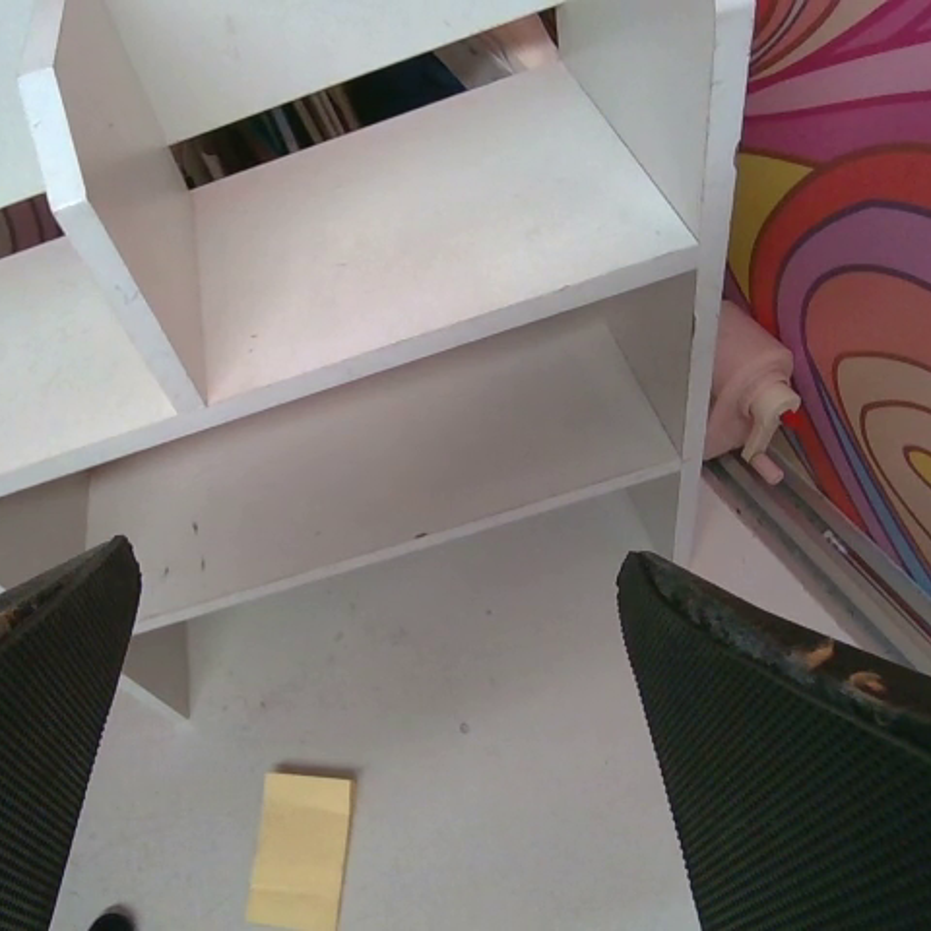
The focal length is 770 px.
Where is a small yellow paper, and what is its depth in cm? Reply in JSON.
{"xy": [303, 833], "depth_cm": 42.3}
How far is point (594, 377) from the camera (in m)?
0.405
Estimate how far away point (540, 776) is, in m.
0.414
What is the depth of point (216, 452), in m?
0.442
